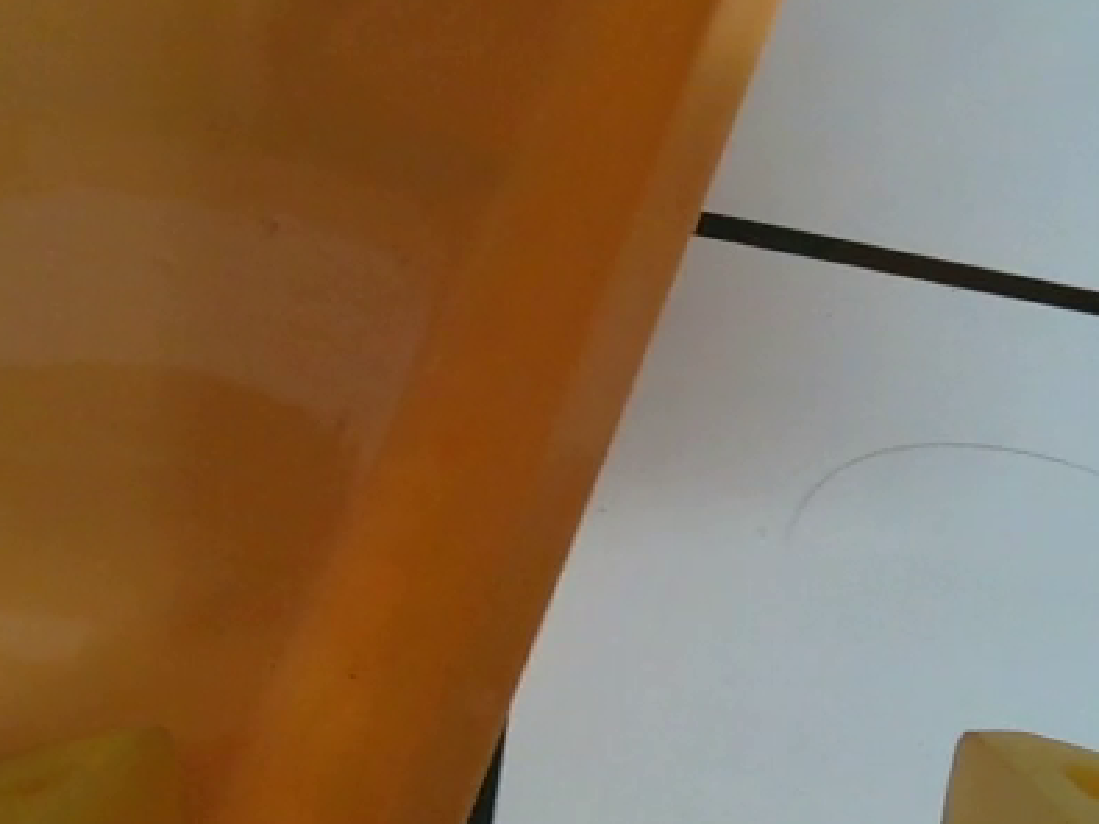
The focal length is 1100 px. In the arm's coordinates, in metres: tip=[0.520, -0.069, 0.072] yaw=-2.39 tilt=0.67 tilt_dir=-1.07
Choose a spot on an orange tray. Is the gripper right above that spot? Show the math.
Orange tray: at (82, 263)
Spot straight below the gripper: (478, 709)
Gap right in the picture: about -0.054 m
Gap up in the picture: about 0.058 m
Picture right, in the arm's axes = (cos(yaw), sin(yaw)) = (cos(-2.39), sin(-2.39)) = (-0.731, -0.683)
Picture up, in the arm's axes = (-sin(yaw), cos(yaw)) = (0.683, -0.731)
Move = gap right * picture right + gap up * picture up = -0.054 * (-0.731, -0.683) + 0.058 * (0.683, -0.731) = (0.079, -0.006) m
Target = tip + move = (0.520, -0.069) + (0.079, -0.006) = (0.599, -0.075) m
Length of the move = sqrt(0.079^2 + (-0.006)^2) = 0.079 m
Lined up (within 0.02 m)? 0.079 >= 0.02, so no
